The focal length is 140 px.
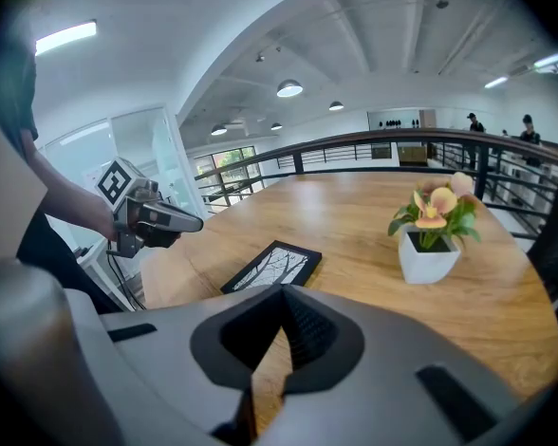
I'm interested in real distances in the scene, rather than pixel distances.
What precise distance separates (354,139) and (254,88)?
4.278 m

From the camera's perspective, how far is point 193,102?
5.044ft

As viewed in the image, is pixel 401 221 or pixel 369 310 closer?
pixel 369 310

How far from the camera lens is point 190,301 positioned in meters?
0.221

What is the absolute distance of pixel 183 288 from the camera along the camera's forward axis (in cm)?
25.4

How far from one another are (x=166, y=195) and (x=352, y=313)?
4.732 m

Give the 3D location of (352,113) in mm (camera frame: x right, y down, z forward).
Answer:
(2724, -4036, 4093)

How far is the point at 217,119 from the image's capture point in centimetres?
393.7

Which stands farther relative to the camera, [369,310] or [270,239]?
[270,239]

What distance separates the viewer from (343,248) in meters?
0.261

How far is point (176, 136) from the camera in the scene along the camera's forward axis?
1.839m

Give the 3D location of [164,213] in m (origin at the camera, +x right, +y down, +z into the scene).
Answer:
(-0.177, -0.012, 0.187)

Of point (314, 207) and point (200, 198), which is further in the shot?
point (200, 198)

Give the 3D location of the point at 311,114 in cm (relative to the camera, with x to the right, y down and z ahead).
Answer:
(125.5, -417.7, 458.3)

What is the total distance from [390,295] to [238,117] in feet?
18.945

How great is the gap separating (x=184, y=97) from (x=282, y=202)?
7.872ft

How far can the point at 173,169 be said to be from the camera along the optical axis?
2.265 metres

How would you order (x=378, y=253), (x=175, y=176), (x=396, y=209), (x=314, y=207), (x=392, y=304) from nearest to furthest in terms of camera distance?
1. (x=392, y=304)
2. (x=378, y=253)
3. (x=396, y=209)
4. (x=314, y=207)
5. (x=175, y=176)

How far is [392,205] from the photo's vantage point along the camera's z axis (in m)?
0.342

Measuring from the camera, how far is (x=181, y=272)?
0.980 ft

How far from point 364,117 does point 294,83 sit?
374.8 centimetres

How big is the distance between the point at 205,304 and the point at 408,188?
2.120 feet

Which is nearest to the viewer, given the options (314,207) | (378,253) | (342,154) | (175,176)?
(378,253)
